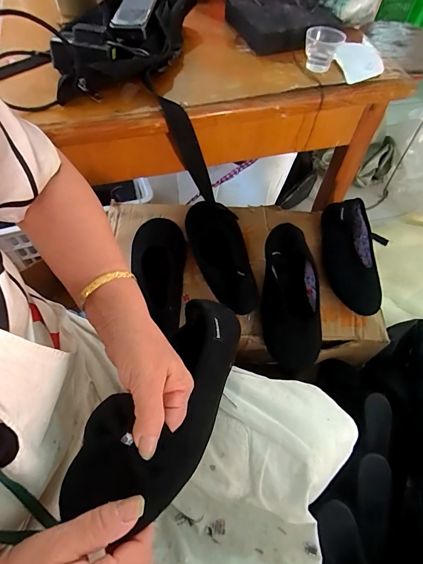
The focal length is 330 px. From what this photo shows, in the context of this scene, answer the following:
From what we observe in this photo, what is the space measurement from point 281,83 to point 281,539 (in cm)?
59.8

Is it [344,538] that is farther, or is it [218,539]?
[344,538]

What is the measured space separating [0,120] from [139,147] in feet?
0.801

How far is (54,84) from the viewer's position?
1.690 ft

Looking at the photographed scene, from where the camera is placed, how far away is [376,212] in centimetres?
113.9

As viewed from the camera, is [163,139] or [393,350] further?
[393,350]

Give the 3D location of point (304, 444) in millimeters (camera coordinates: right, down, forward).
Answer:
(100, 176, 360)

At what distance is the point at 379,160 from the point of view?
1.141 metres

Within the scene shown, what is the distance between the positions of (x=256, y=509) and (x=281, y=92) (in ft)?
1.811

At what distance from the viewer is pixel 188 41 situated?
0.553 metres

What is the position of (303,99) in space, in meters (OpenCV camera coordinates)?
(0.135, -0.268, 0.488)

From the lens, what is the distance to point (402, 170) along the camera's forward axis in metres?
1.110

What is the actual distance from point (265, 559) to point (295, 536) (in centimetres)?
4.2

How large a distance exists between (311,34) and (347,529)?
2.350ft

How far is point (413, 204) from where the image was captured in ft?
3.712

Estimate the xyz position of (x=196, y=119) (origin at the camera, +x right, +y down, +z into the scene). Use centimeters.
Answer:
(-2.1, -22.8, 46.9)

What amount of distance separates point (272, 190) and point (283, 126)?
1.662 ft

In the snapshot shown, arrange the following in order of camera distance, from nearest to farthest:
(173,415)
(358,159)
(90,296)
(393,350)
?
(173,415), (90,296), (358,159), (393,350)

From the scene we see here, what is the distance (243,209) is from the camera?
29.66 inches

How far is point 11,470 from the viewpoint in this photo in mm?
244

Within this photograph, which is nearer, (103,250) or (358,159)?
(103,250)

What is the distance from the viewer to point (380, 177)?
1.184 meters

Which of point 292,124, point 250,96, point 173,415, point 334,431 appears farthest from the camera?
point 292,124
